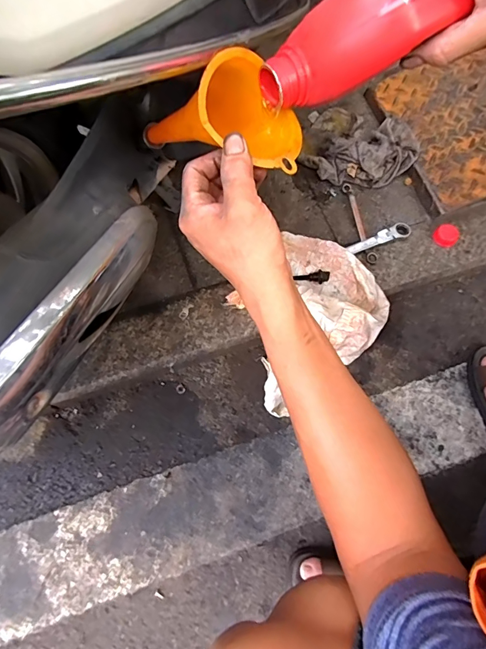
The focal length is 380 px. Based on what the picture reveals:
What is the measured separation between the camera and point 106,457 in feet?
2.16

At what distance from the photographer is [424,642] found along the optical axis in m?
0.21

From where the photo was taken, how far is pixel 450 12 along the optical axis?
0.26 metres

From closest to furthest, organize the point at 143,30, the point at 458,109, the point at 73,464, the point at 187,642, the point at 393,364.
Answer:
the point at 143,30
the point at 187,642
the point at 73,464
the point at 393,364
the point at 458,109

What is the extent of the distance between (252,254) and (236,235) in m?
0.02

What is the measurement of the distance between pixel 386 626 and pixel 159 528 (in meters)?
0.46

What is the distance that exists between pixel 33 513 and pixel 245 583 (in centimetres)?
35.7

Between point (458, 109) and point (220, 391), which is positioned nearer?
point (220, 391)

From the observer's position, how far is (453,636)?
8.26 inches

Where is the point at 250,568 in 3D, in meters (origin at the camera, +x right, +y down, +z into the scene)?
(0.011, 0.381, 0.594)

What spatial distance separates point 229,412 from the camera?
0.69 metres

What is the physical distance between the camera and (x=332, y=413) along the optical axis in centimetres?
29.7

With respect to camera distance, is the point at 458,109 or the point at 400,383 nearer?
the point at 400,383

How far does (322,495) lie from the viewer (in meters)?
0.31

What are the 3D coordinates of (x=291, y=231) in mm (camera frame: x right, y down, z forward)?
(96, -184, 751)

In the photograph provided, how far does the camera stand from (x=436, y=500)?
63.5 cm

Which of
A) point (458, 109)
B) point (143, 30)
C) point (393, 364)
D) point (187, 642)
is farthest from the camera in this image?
point (458, 109)

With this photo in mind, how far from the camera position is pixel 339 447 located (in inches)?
11.67

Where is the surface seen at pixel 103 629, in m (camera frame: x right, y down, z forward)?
(-0.206, 0.450, 0.562)

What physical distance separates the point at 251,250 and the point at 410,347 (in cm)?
56.4

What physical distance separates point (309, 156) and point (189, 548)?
30.10 inches

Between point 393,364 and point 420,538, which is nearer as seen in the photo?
point 420,538

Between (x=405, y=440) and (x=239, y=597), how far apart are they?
37.0 centimetres
